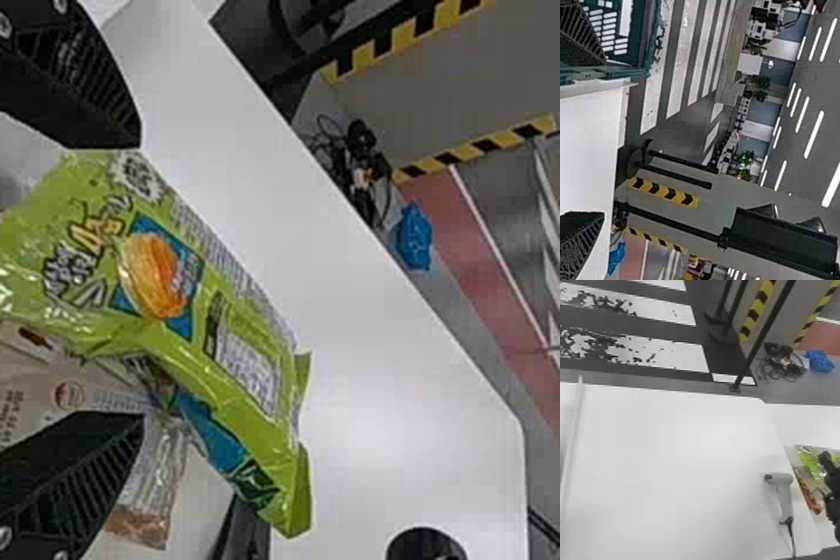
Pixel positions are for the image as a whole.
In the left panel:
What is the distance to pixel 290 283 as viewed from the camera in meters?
0.55

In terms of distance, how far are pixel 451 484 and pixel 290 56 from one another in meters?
1.82

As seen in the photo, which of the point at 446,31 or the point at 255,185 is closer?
the point at 255,185

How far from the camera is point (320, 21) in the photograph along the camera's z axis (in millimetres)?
2269

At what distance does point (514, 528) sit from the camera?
0.96m

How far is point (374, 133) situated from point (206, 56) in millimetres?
1918

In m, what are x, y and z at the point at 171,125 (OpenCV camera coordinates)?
(-0.097, -0.140, 0.467)

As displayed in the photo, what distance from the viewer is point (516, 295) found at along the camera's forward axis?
4181 millimetres

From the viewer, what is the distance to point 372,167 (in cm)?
231.9

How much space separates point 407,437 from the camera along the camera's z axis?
2.323 feet

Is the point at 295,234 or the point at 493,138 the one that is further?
the point at 493,138

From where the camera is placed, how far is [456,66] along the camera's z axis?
2.04 metres

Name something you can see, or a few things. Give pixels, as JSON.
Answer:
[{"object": "brown bag", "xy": [5, 395]}, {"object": "green bag", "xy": [164, 274]}]

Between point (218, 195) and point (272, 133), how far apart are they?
0.479 feet

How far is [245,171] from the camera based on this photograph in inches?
20.65

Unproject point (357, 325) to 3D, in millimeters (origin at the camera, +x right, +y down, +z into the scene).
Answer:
(102, 59, 652)

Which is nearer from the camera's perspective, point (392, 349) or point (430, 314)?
point (392, 349)

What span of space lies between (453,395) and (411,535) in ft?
1.95
